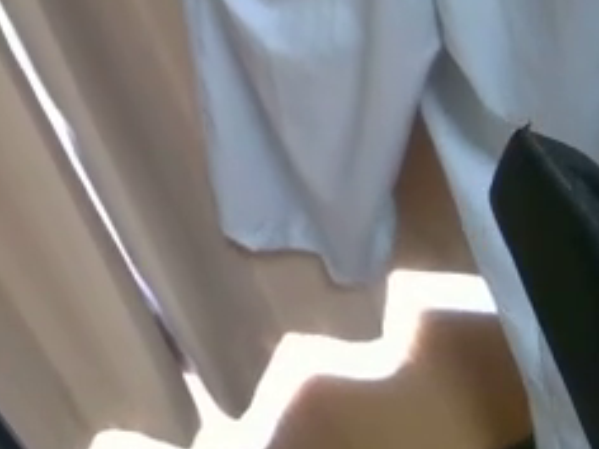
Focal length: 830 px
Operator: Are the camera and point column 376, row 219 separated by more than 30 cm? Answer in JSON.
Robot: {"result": true}
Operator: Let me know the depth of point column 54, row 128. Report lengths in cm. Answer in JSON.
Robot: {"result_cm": 61.9}
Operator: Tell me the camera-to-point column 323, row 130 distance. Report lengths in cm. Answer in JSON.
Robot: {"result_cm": 60.6}
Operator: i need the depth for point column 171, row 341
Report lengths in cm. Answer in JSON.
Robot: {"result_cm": 79.5}
